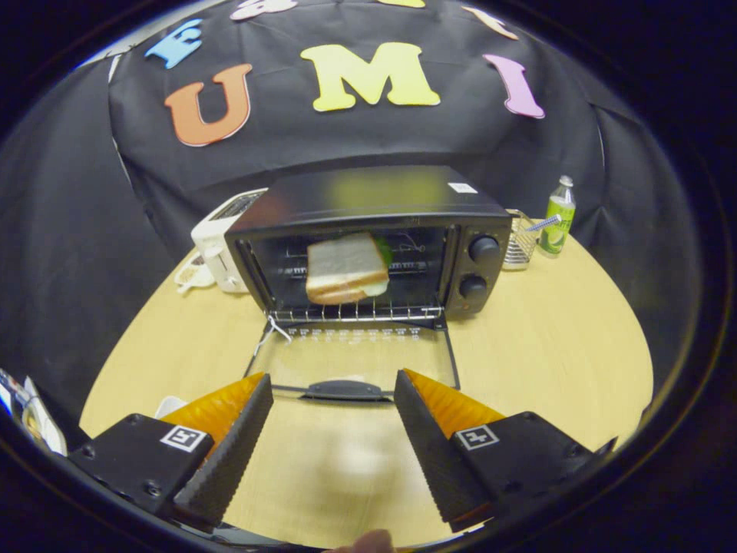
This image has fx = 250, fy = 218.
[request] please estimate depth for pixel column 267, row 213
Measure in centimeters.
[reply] 26.9cm
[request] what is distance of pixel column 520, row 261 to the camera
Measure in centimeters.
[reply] 41.9cm
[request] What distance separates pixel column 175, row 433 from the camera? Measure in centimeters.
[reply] 5.0cm
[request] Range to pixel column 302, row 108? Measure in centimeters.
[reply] 49.2cm
